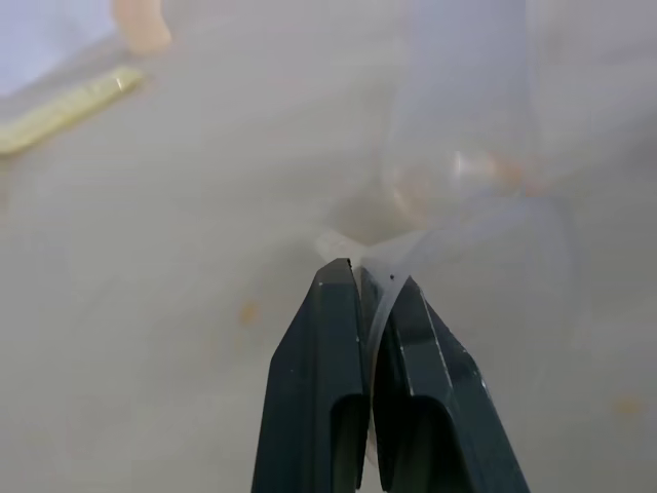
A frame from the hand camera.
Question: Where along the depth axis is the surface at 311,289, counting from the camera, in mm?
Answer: About 74 millimeters.

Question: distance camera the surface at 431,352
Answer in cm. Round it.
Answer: About 6 centimeters from the camera.

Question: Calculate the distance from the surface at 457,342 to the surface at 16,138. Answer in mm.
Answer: Approximately 475 millimeters.

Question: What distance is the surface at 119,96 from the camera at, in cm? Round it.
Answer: Roughly 44 centimeters.

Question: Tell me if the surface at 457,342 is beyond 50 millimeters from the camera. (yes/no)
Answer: Yes

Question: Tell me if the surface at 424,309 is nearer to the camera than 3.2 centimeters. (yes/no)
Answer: No

